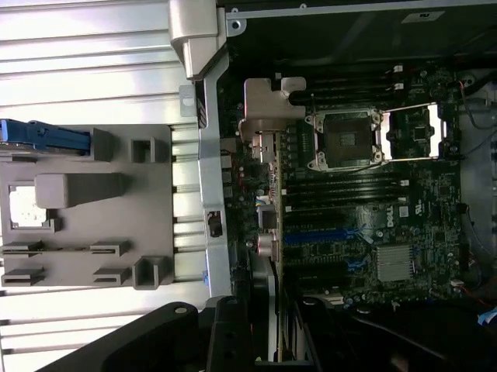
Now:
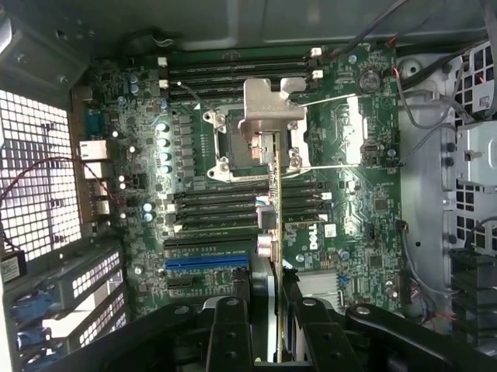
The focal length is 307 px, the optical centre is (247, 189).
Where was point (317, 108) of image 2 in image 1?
[396, 113]
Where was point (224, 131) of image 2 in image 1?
[321, 131]
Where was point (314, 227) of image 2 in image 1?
[390, 209]
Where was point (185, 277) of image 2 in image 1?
[287, 249]
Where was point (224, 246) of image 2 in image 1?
[318, 224]
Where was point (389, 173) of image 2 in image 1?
[451, 165]
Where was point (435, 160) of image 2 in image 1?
[487, 154]
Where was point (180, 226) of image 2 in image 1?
[290, 207]
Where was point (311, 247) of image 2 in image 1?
[388, 225]
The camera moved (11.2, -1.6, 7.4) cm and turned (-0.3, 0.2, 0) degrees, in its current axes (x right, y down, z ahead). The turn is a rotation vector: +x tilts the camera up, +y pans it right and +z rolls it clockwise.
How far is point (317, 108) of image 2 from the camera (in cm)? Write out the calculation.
Same point in image 1: (396, 113)
Lens distortion: small
With the camera's turn undone = (396, 113) rotated by (0.3, -0.2, 0) degrees = (395, 111)
Parallax in x = 395 - 317 = 78 px
Pixels from centre = 395 - 247 = 148 px
Depth = (focal length * move right - pixels from centre * move ahead) / parallax = (307 * 11.2 - 148 * 7.4) / 78 = (3438.4 - 1095.2) / 78 = 2343.2 / 78 = 30.0 cm
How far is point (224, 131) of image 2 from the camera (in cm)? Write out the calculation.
Same point in image 1: (321, 131)
Lens distortion: small
With the camera's turn undone = (321, 131) rotated by (0.3, -0.2, 0) degrees = (320, 129)
Parallax in x = 320 - 224 = 96 px
Pixels from centre = 320 - 247 = 73 px
Depth = (focal length * move right - pixels from centre * move ahead) / parallax = (307 * 11.2 - 73 * 7.4) / 96 = (3438.4 - 540.2) / 96 = 2898.2 / 96 = 30.2 cm
